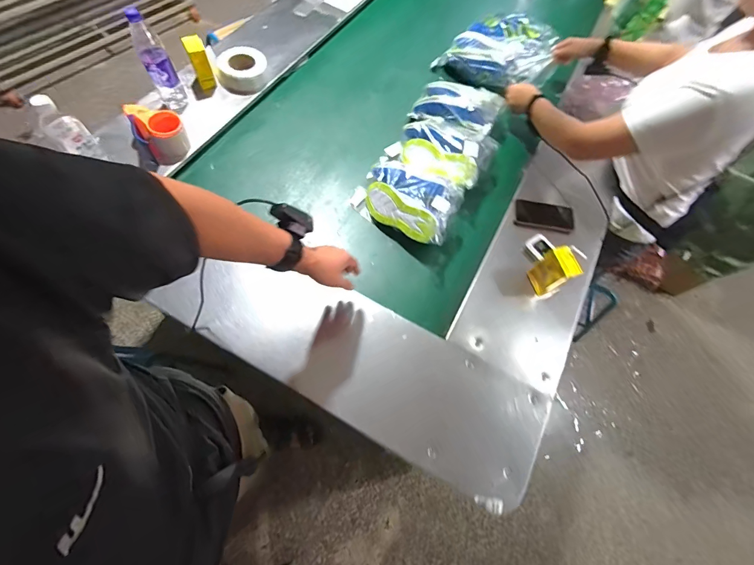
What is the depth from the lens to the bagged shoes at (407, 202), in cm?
85.9
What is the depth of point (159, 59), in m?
0.815
